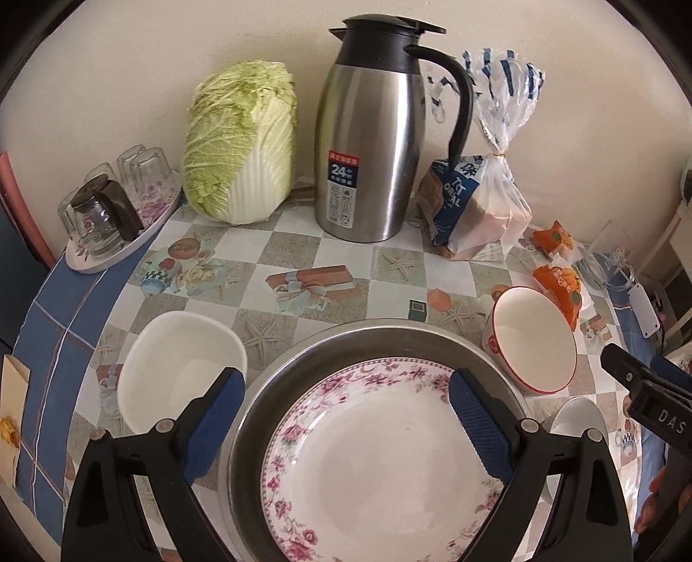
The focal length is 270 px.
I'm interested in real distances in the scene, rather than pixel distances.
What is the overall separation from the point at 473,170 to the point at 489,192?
31 mm

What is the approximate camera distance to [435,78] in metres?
0.201

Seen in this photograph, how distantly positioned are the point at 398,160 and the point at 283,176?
136mm

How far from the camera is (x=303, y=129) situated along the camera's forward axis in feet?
1.137

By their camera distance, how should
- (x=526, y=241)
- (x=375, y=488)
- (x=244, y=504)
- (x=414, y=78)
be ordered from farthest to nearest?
(x=526, y=241), (x=414, y=78), (x=375, y=488), (x=244, y=504)

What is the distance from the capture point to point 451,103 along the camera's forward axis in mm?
209

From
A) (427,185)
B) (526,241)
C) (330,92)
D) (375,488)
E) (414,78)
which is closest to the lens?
(375,488)

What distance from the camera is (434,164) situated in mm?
295

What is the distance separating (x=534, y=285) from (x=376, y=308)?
0.813ft

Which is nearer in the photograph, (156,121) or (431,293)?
(431,293)

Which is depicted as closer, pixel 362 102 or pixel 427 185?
pixel 362 102

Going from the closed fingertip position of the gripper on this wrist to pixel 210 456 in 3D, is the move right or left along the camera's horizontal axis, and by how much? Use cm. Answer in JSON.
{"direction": "left", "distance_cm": 4.5}

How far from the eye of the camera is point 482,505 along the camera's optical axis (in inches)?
5.30

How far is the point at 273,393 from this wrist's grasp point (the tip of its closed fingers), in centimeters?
6.4

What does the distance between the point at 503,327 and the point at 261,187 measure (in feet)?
1.034

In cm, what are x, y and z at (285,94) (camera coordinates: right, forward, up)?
(-6.1, 20.8, 20.7)

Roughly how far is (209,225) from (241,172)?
0.411 ft

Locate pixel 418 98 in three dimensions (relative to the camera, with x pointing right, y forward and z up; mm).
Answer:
(74, 207, 203)

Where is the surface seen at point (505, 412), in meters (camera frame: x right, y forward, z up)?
(0.055, 0.072, -0.039)

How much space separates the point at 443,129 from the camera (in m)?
0.295

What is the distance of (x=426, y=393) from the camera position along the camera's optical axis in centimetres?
19.0

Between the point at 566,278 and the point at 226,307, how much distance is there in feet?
1.431

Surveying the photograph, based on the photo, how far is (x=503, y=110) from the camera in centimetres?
18.3

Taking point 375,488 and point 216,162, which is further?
point 216,162

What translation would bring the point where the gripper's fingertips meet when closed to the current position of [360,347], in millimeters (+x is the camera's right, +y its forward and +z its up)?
(12, 60, -2)

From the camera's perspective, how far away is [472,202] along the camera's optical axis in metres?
0.249

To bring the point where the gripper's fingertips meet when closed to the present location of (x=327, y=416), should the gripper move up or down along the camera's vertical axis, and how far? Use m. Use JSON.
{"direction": "down", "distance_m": 0.049}
